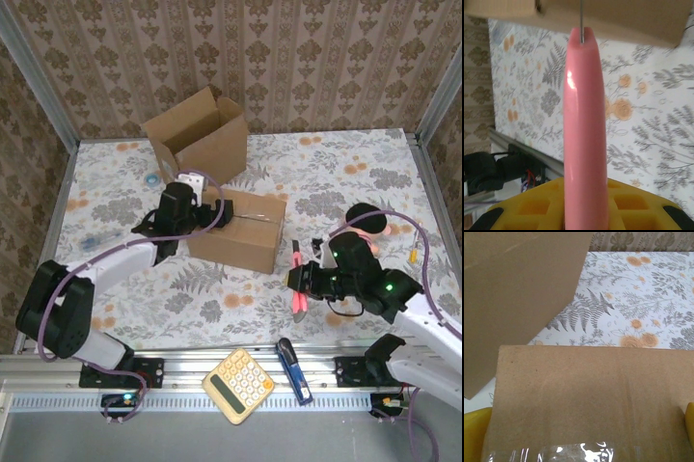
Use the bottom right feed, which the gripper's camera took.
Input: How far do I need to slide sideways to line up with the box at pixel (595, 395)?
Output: Right: 0.002 m.
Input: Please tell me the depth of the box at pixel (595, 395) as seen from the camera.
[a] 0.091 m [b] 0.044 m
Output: a
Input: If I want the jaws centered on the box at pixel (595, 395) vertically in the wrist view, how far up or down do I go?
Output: Up: 0.011 m.
